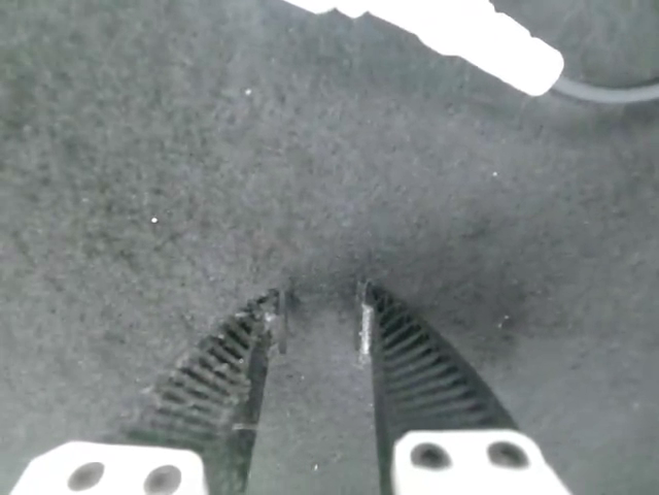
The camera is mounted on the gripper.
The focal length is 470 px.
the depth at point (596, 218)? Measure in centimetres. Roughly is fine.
12 centimetres
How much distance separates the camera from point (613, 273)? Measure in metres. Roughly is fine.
0.12 metres
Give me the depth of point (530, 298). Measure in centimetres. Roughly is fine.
13 centimetres
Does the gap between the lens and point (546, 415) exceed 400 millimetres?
No
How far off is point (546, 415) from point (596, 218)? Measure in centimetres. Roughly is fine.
7 centimetres
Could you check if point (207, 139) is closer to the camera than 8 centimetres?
No
